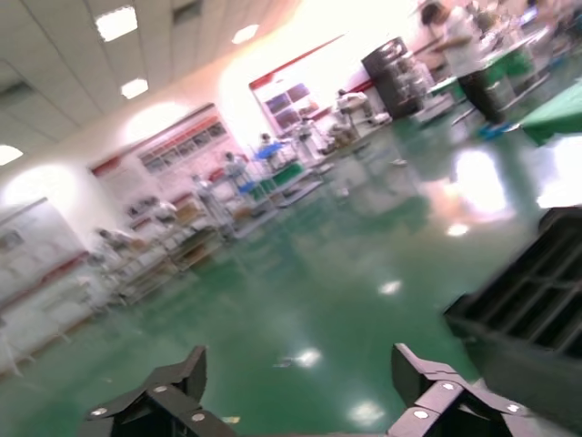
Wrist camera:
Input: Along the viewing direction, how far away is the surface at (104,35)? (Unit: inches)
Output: 170 inches.
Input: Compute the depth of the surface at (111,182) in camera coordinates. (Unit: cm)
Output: 656 centimeters.
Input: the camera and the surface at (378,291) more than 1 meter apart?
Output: Yes.
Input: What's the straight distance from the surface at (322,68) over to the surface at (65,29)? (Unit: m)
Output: 4.68 meters.
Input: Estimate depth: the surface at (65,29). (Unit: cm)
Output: 393 centimeters.
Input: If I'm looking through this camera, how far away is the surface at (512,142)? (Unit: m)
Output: 3.58 meters.
